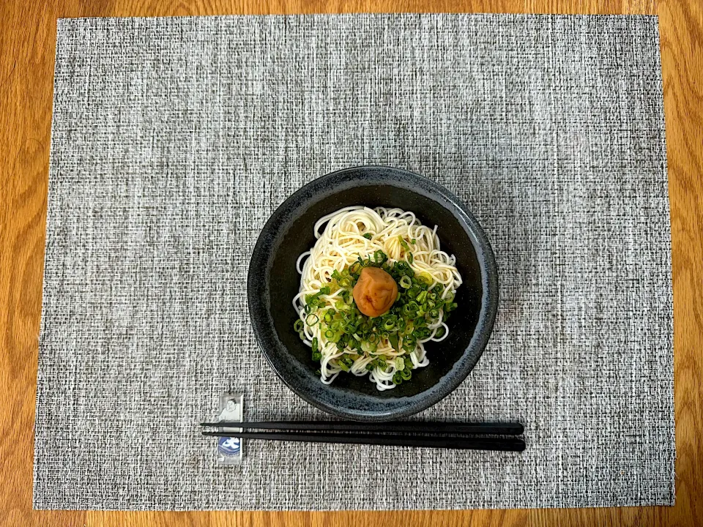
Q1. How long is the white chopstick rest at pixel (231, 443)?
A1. 5.0 centimeters end to end.

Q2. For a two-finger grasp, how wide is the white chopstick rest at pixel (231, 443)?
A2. Approximately 1.5 centimeters.

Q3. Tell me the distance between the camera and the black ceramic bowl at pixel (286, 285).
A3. 43.0 centimeters or so.

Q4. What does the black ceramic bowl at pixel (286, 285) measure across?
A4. Just about 16.0 centimeters.

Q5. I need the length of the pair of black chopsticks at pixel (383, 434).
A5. Roughly 22.4 centimeters.

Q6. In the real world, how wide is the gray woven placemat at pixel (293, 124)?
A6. It measures about 45.4 centimeters.

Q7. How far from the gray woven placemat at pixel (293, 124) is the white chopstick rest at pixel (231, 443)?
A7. About 23.5 centimeters apart.

